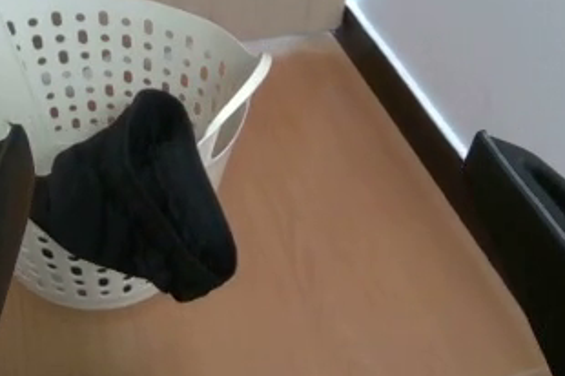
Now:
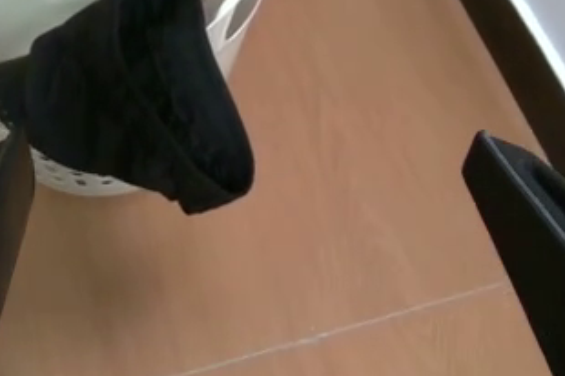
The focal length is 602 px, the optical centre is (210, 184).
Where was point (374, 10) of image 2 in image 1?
[338, 154]
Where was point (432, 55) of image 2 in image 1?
[391, 191]
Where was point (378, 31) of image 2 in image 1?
[342, 172]
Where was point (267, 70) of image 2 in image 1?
[247, 203]
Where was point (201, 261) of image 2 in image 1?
[190, 371]
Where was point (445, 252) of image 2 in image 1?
[415, 362]
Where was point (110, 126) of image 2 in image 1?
[118, 221]
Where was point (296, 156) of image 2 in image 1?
[275, 276]
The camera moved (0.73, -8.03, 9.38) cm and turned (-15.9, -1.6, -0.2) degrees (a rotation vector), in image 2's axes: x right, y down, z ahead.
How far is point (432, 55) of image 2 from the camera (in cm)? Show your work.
In image 1: (391, 191)
Lens distortion: small
With the camera's turn undone = (391, 191) rotated by (15.9, 1.6, 0.2) degrees = (417, 20)
Disparity in y = 20 − 55 = -35 px
Pixels from centre = 20 − 184 = -164 px
Depth = (focal length × move down − pixels from centre × move ahead) / disparity = (602 × (-8.03) − (-164) × 9.38) / (-35) = (-4834.06 − (-1538.32)) / (-35) = -3295.74 / (-35) = 94.2 cm
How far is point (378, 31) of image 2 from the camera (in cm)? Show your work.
In image 1: (342, 172)
Lens distortion: small
With the camera's turn undone = (342, 172) rotated by (15.9, 1.6, 0.2) degrees = (367, -1)
Disparity in y = -1 − 31 = -32 px
Pixels from centre = -1 − 184 = -185 px
Depth = (focal length × move down − pixels from centre × move ahead) / disparity = (602 × (-8.03) − (-185) × 9.38) / (-32) = (-4834.06 − (-1735.3)) / (-32) = -3098.76 / (-32) = 96.8 cm
